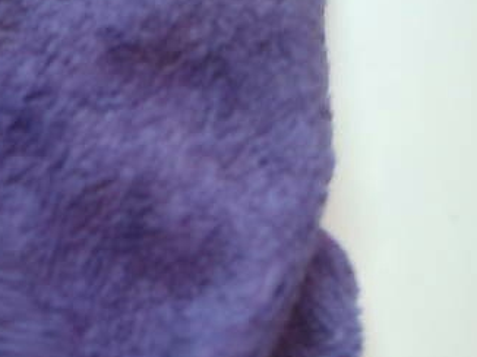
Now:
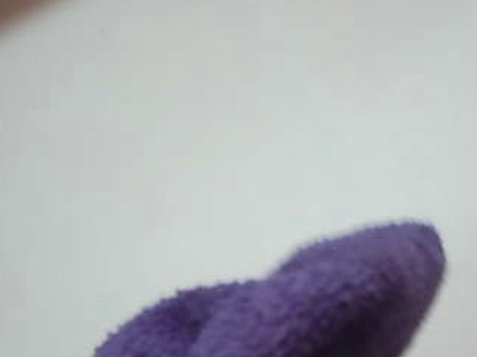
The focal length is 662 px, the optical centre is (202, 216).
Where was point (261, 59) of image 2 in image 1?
out of view
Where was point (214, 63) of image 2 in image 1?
out of view
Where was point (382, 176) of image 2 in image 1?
out of view
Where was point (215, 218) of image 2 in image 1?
out of view
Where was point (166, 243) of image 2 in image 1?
out of view
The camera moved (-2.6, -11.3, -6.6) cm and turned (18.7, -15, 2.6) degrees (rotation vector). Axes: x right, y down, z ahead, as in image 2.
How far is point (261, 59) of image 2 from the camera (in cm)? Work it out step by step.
Match in image 1: out of view, so can't triangulate
Estimated depth ~ 45.5 cm
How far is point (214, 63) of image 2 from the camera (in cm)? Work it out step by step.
Match in image 1: out of view, so can't triangulate
Estimated depth ~ 46.3 cm
